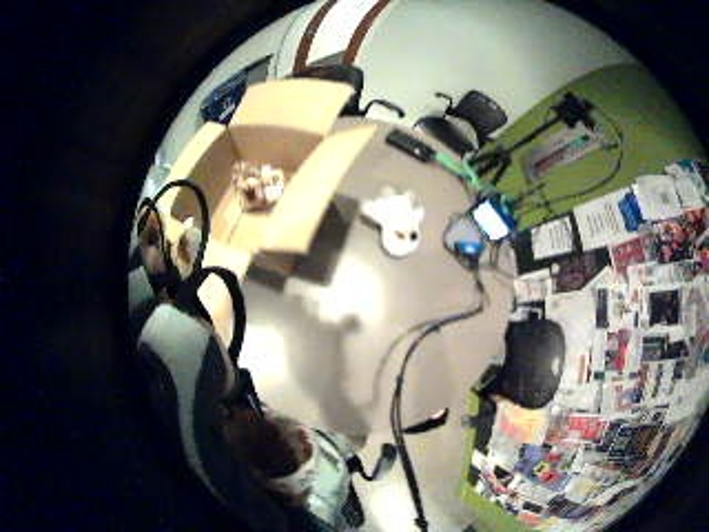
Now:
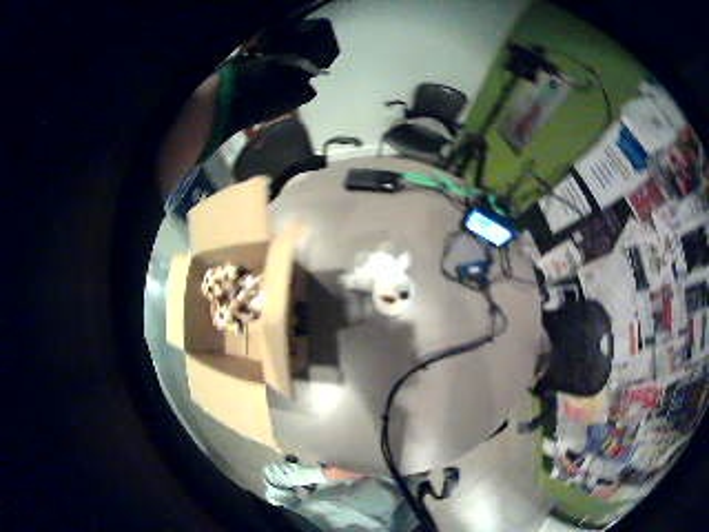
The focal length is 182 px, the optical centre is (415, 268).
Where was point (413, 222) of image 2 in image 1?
[431, 191]
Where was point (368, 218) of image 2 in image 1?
[397, 171]
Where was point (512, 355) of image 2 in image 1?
[480, 338]
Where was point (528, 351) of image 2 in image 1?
[493, 341]
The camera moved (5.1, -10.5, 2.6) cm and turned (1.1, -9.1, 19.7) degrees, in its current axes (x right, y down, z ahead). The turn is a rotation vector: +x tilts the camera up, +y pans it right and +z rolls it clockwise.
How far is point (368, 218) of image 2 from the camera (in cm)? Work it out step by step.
Match in image 1: (397, 171)
Lens distortion: too large to triangulate
Estimated depth ≈ 41.9 cm
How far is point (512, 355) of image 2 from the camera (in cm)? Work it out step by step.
Match in image 1: (480, 338)
Lens distortion: too large to triangulate
Estimated depth ≈ 38.1 cm
